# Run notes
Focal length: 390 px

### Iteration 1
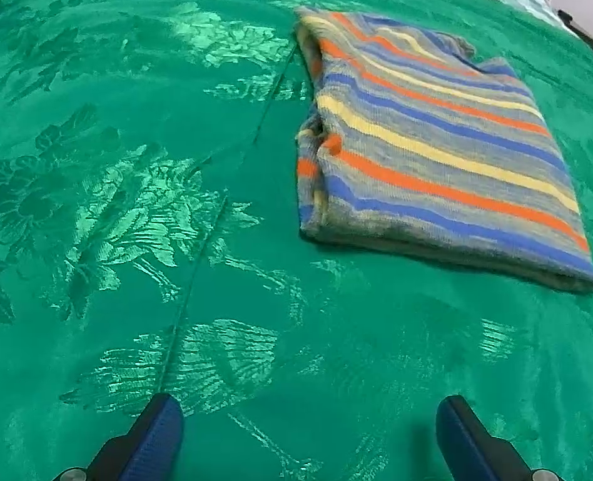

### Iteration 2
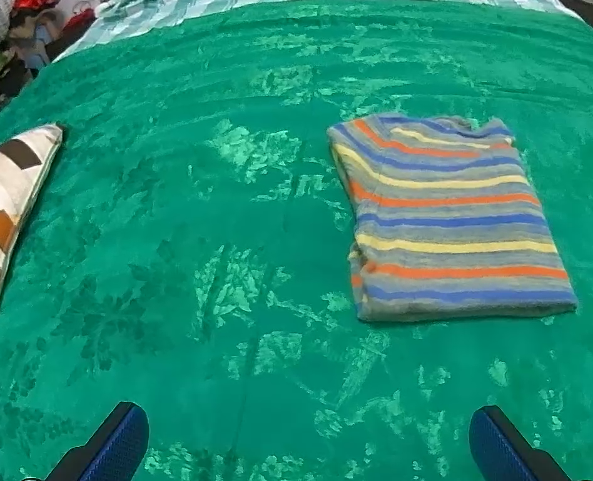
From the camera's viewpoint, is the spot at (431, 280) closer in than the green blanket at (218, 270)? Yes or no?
yes
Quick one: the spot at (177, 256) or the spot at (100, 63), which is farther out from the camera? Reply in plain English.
Of the spot at (100, 63) and the spot at (177, 256), the one sitting further away is the spot at (100, 63).
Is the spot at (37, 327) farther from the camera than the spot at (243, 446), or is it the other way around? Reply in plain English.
Out of the spot at (37, 327) and the spot at (243, 446), the one further from the camera is the spot at (37, 327).
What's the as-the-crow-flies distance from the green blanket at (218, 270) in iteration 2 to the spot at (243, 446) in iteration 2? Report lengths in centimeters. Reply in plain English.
The Euclidean distance from the green blanket at (218, 270) in iteration 2 to the spot at (243, 446) in iteration 2 measures 15.7 centimetres.
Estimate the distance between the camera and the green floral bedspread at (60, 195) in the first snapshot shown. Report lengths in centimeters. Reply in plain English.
The green floral bedspread at (60, 195) in the first snapshot shown has a depth from the camera of 15.5 centimetres.
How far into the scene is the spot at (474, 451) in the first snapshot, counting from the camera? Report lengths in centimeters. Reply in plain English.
The estimated depth of the spot at (474, 451) in the first snapshot from the camera is 7.8 centimetres.
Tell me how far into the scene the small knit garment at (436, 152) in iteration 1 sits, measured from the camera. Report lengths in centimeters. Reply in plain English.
Measured from the camera, the small knit garment at (436, 152) in iteration 1 is 19.5 centimetres away.
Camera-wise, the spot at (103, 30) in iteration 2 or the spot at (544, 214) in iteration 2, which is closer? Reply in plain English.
Looking at the spot at (103, 30) in iteration 2 and the spot at (544, 214) in iteration 2, what sits nearer the lens is the spot at (544, 214) in iteration 2.
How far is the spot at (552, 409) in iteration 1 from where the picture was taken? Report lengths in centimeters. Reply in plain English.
In camera coordinates, the spot at (552, 409) in iteration 1 has a depth of 13.1 centimetres.
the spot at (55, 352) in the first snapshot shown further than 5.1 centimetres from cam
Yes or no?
yes
